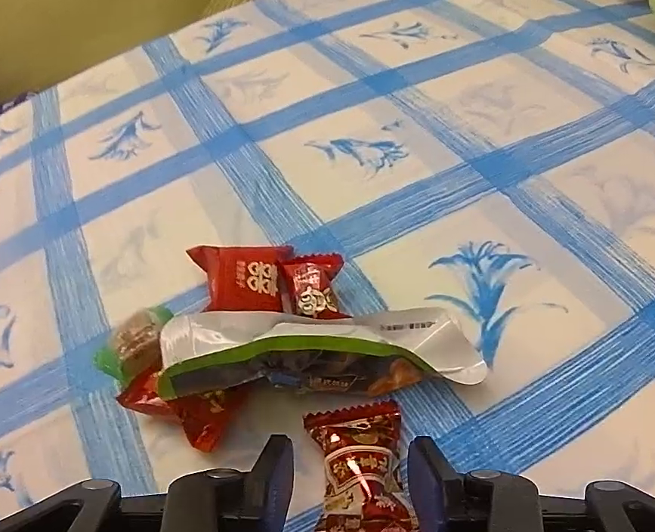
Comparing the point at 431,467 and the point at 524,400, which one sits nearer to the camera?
the point at 431,467

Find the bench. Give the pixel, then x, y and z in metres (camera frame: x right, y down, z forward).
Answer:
[615,276], at (0.124, 0.003, 0.223)

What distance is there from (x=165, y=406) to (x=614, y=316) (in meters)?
0.179

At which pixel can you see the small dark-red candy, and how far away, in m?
(363, 484), 0.165 m

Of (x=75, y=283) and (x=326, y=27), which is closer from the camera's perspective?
(x=75, y=283)

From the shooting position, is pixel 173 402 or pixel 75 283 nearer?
pixel 173 402

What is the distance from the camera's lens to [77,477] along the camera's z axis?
0.195m

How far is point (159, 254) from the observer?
0.900 feet

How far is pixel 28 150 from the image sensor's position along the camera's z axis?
1.258 feet

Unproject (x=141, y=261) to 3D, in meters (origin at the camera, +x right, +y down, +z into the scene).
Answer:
(-0.092, -0.003, 0.273)

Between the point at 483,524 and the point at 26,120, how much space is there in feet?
1.547

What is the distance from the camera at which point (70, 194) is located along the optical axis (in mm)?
329

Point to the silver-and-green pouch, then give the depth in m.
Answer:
(320, 355), 0.186 m

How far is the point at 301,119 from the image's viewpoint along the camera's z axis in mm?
339

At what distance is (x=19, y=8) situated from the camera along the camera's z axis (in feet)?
3.198

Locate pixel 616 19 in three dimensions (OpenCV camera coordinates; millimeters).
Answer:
(235, -210, 394)

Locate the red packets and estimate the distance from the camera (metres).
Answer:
[248, 279], 0.221 metres

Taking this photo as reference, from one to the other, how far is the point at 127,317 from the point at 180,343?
6.7 centimetres

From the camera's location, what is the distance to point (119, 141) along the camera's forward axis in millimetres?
361

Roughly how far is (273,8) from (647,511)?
0.499 metres

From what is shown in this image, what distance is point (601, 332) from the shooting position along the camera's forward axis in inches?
8.04
